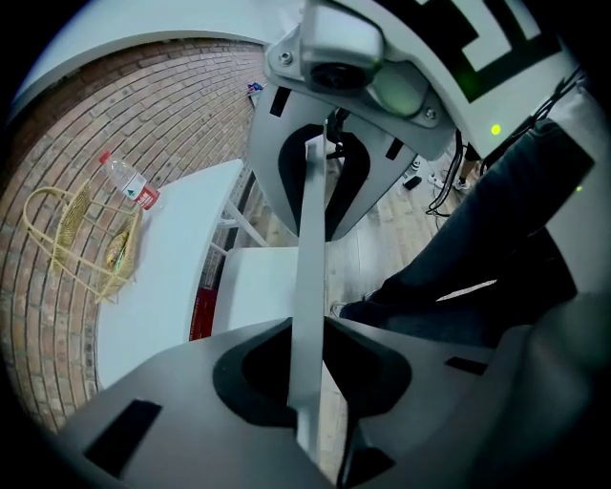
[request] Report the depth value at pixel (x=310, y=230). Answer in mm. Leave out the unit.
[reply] 100
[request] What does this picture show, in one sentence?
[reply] It is a fisheye view past a grey gripper, showing a white table with a woven basket and a bottle beside a brick wall, and a person's dark-trousered legs on the right.
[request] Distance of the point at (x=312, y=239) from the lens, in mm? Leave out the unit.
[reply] 98
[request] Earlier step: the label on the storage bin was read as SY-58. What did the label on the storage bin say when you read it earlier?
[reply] The storage bin's label read SY-58.
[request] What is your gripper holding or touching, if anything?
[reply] I can't tell for sure, but a long pale strip runs between the gripper's parts.
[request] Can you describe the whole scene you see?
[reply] Your wide-angle camera looks past grey and black gripper parts at a room with a brick wall and a light wood-look floor. On the left, a white table holds a woven basket with a handle and a clear bottle with a red cap. On the right, someone in dark trousers is close by, with some black cables behind them.
